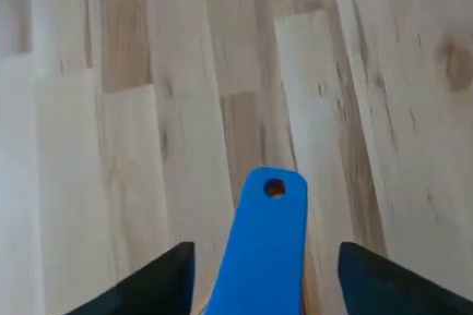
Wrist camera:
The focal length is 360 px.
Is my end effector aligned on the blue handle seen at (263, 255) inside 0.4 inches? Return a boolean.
false
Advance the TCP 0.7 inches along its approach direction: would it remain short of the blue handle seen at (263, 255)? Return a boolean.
true
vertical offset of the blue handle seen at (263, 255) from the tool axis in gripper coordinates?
0.8 inches down
